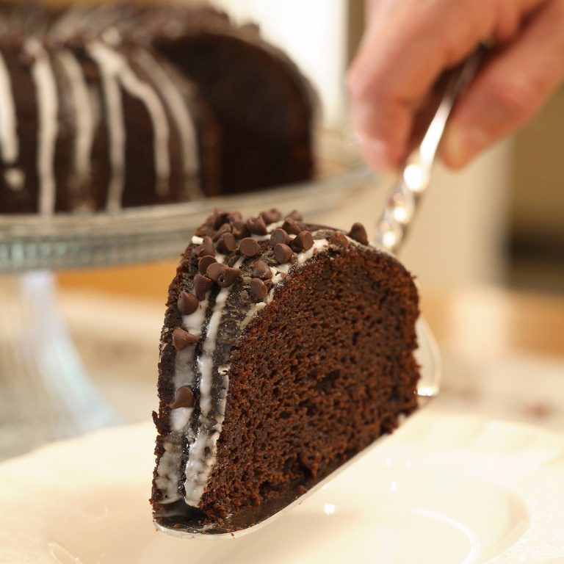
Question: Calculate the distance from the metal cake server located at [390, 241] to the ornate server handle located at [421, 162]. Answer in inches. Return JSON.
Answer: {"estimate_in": 1.8}

